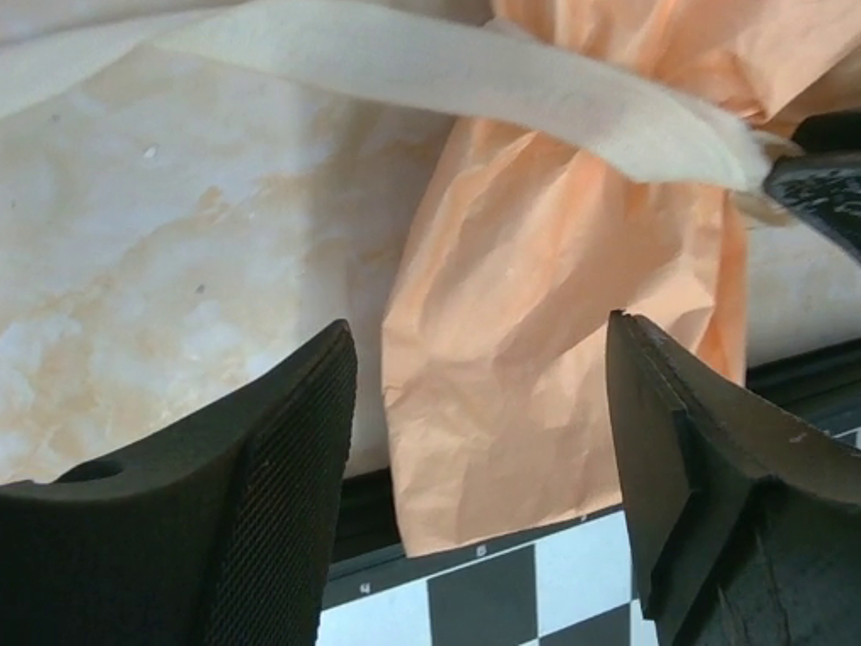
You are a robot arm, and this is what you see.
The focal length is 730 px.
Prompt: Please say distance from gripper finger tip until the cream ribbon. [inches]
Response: 3.4

